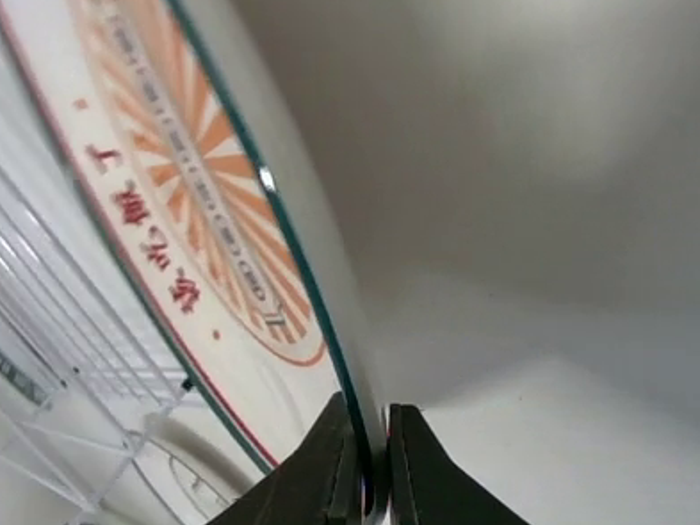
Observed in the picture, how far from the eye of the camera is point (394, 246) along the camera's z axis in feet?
0.570

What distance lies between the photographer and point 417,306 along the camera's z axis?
0.183 metres

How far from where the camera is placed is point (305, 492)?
9.2 cm

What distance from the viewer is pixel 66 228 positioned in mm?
352

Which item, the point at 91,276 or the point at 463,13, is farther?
the point at 91,276

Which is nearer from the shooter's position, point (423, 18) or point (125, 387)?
point (423, 18)

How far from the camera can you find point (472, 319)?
0.558 ft

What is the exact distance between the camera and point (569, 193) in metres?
0.129

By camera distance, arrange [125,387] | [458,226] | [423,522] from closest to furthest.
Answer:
[423,522] → [458,226] → [125,387]

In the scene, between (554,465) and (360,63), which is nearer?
(360,63)

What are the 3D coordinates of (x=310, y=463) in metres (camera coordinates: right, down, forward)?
(-0.006, 0.030, 0.103)

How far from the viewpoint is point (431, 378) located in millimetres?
199

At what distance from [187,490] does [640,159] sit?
0.483 metres

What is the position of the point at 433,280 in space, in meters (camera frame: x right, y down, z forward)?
(0.021, 0.005, 0.172)

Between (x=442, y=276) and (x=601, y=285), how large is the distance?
42 mm

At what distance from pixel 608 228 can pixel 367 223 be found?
0.065 m

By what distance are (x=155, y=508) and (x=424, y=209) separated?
0.620 meters

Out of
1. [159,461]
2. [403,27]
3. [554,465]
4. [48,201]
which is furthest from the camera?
[159,461]

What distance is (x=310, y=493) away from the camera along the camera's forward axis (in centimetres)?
9.1

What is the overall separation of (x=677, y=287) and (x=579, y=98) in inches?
1.54

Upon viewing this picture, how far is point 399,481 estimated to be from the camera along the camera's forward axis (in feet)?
0.343

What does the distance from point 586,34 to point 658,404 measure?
0.080 meters

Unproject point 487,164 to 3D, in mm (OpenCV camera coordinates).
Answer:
(27, -19, 138)
